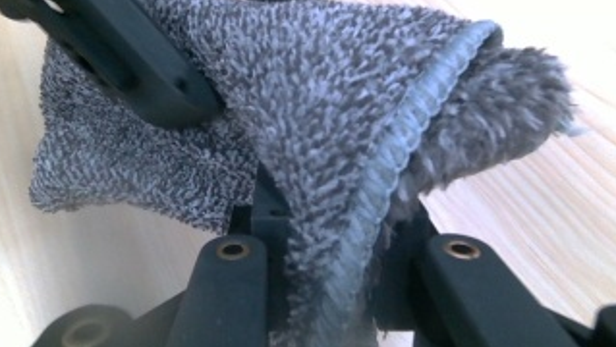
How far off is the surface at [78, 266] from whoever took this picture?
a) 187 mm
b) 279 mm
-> a) 187 mm
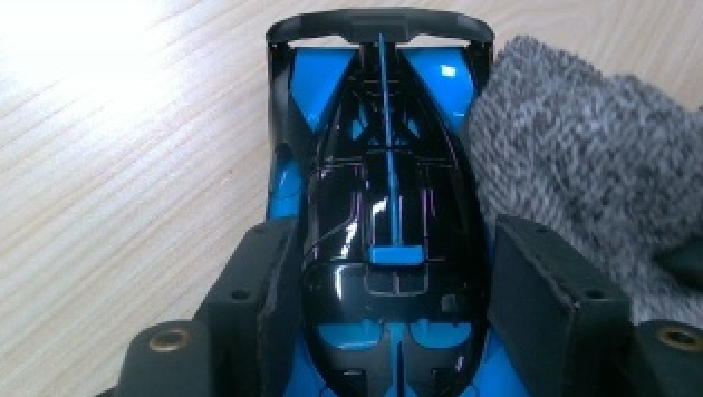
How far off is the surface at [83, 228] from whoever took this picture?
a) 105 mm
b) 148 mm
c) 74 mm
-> b) 148 mm
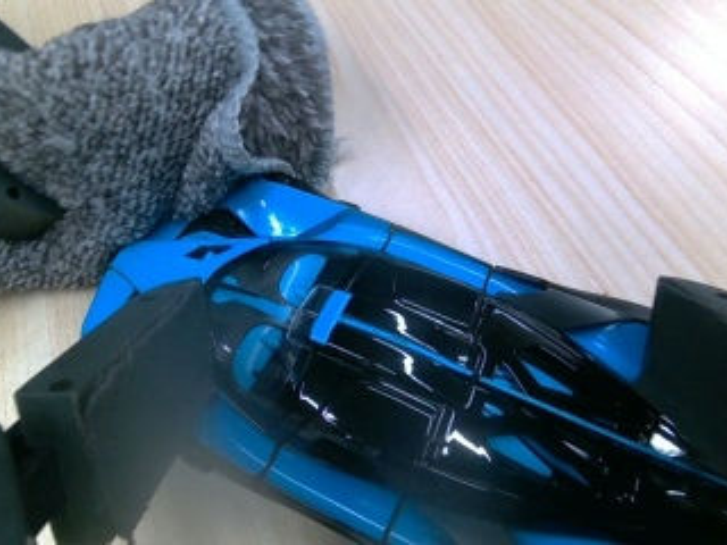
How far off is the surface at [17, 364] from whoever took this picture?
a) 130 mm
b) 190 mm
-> a) 130 mm
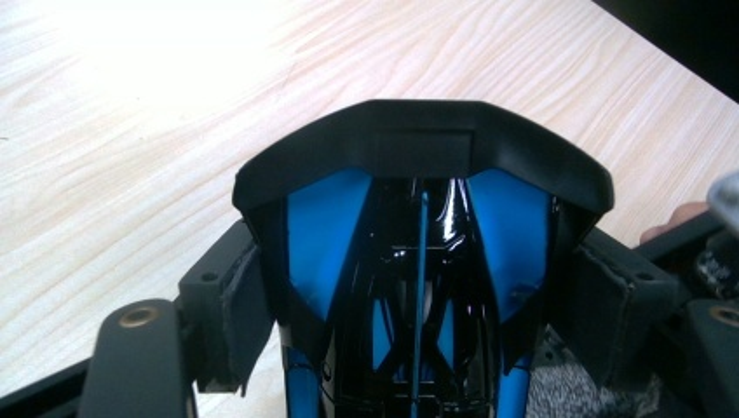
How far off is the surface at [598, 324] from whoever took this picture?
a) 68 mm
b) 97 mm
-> a) 68 mm
